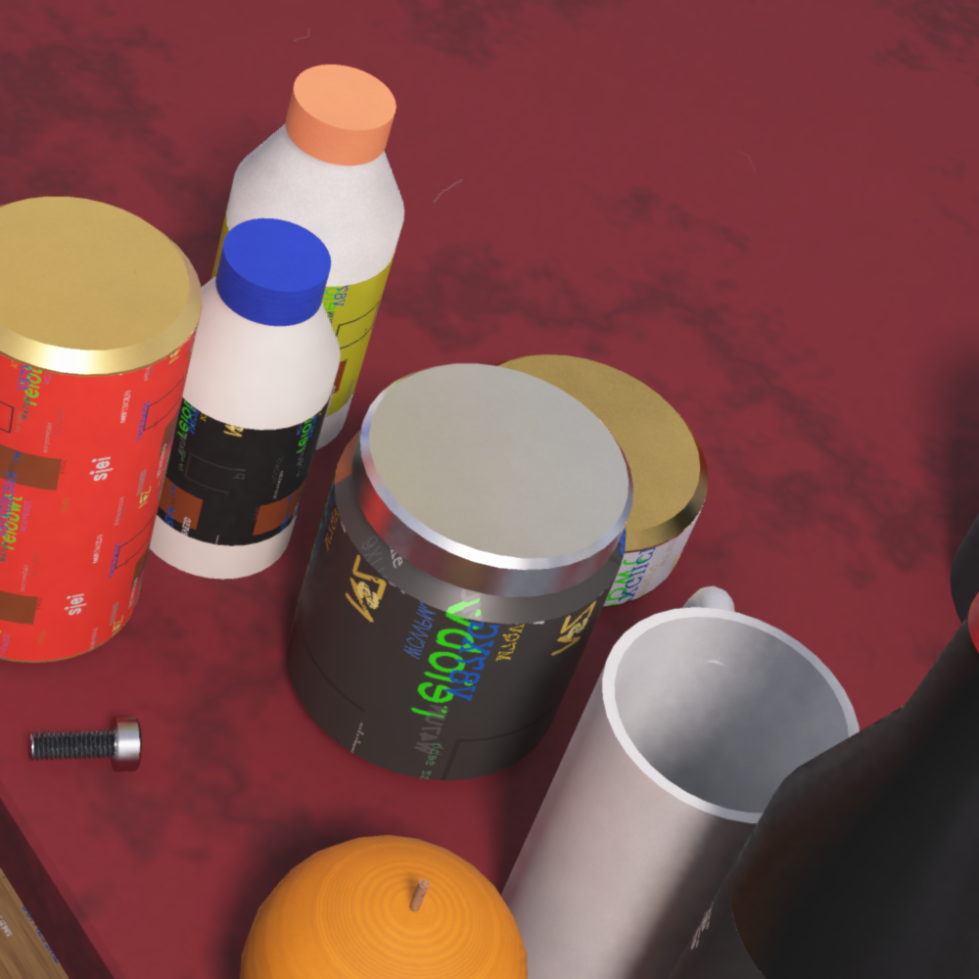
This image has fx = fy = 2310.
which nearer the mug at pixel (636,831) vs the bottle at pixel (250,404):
The mug.
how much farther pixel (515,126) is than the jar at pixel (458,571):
11.4 in.
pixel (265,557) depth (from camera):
27.3 in.
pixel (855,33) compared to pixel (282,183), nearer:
Pixel (282,183).
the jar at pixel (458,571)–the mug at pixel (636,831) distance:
3.4 in.
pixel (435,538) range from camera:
23.4 in.
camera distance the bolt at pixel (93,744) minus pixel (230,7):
-10.5 in.
